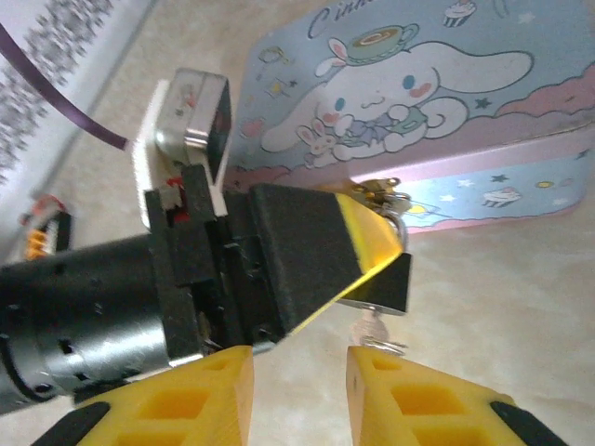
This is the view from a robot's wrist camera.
Q1. Need the left-right offset of the key located at (372, 332) wrt the fingertips. (in metres) Roughly is fine.
A1. right 0.03

Q2. What distance is the padlock located at (384, 287) from the robot's fingertips in metres? Roughly is fine.
A2. 0.08

Q3. What direction, left or right, puts the gripper in line with the pale-blue Cinnamoroll tin located at (445, 103)?
A3. right

